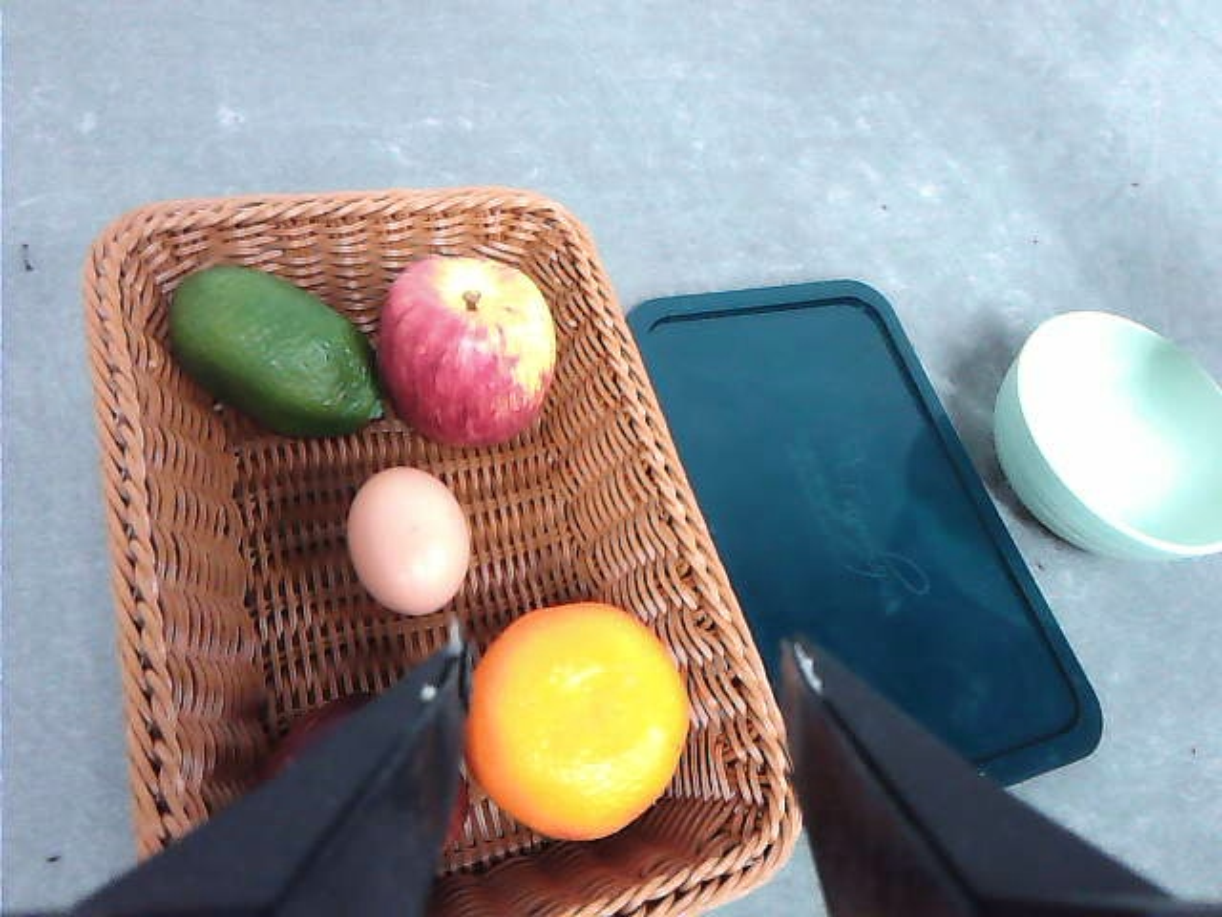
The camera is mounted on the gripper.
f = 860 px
The green fruit at (260, 342) is approximately 0.051 m in width.
The red-yellow apple at (468, 335) is roughly 0.068 m across.
The red-yellow apple at (468, 335) appears at a camera distance of 0.325 m.
When the basket at (252, 625) and the bowl at (1110, 415) are compared by camera distance, the farther is the bowl.
